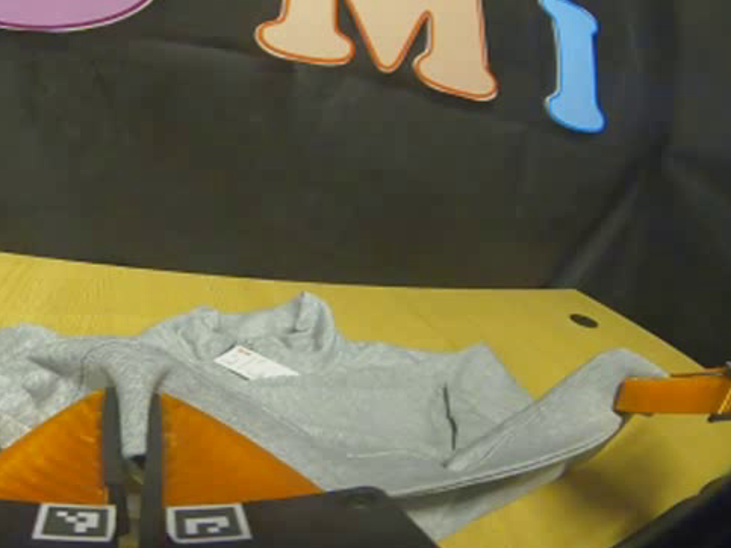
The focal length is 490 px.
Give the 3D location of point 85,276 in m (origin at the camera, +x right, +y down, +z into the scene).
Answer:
(-0.325, 0.008, 0.498)

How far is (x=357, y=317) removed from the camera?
59.9cm

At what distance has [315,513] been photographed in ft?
0.283

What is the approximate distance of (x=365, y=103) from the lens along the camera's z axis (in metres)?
0.583

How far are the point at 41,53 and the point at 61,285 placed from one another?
0.317 m

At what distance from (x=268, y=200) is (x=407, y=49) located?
29.4 centimetres

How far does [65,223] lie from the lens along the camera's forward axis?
1.663 feet

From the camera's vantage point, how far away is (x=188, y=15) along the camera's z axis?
0.448 metres

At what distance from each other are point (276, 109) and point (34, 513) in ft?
1.833

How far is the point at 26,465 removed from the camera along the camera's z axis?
0.274ft

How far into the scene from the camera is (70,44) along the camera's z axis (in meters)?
0.412

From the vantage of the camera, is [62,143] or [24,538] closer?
[24,538]

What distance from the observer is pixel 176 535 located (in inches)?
2.80

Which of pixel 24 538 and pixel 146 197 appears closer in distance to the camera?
pixel 24 538

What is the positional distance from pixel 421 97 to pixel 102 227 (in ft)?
1.512

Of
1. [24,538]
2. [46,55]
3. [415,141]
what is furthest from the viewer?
[415,141]

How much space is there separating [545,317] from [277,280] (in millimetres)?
448

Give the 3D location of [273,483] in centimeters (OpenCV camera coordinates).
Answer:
(-1.6, 5.6, 10.4)

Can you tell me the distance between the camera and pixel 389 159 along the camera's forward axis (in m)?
0.622

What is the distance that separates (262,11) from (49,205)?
382mm

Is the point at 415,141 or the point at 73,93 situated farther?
the point at 415,141

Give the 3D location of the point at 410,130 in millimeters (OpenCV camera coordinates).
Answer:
(71, -205, 619)

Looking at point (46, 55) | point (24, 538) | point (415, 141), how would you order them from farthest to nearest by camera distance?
point (415, 141) → point (46, 55) → point (24, 538)
